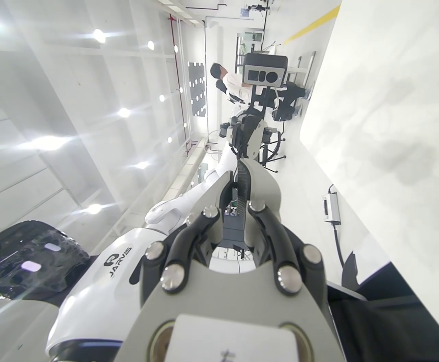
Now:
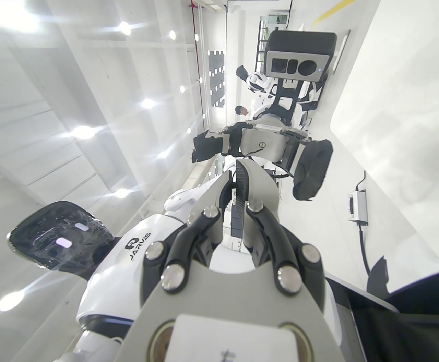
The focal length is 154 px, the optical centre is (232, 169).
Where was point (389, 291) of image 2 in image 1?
[359, 282]
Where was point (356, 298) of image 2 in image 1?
[333, 292]
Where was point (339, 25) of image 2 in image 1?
[305, 46]
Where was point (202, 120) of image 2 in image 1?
[183, 129]
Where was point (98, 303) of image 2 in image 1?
[74, 327]
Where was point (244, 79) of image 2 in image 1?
[224, 91]
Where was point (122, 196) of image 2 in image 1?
[94, 212]
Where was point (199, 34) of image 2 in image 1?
[178, 45]
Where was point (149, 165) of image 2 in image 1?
[126, 177]
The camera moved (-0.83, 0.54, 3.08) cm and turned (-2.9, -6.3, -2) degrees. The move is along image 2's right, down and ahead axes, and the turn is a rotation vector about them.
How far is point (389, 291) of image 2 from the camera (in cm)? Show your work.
In image 1: (359, 282)
Lens distortion: small
Corrected for the turn = (359, 282) rotated by (2.9, 6.3, 2) degrees = (380, 286)
Parallax in x = 380 - 389 = -9 px, too small to triangulate
Depth ≈ 58.2 cm
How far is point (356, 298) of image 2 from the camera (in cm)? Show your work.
In image 1: (333, 292)
Lens distortion: small
Corrected for the turn = (333, 292) rotated by (2.9, 6.3, 2) degrees = (350, 293)
Parallax in x = 350 - 356 = -6 px, too small to triangulate
Depth ≈ 54.3 cm
